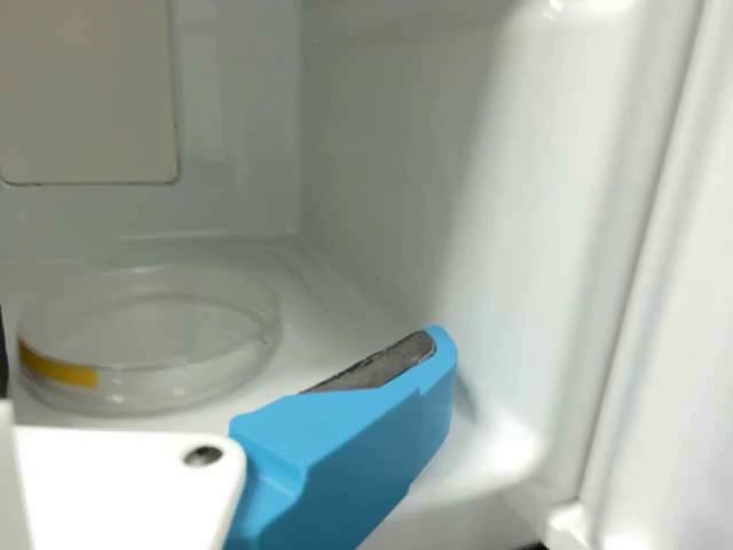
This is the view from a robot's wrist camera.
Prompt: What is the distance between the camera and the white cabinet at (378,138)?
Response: Roughly 25 cm.

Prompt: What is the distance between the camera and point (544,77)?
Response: Roughly 15 cm.

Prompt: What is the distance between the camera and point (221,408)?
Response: Roughly 18 cm.

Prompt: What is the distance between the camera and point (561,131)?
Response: Roughly 14 cm.

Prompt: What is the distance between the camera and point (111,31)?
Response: Roughly 30 cm.

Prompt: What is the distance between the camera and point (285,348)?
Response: Roughly 22 cm.

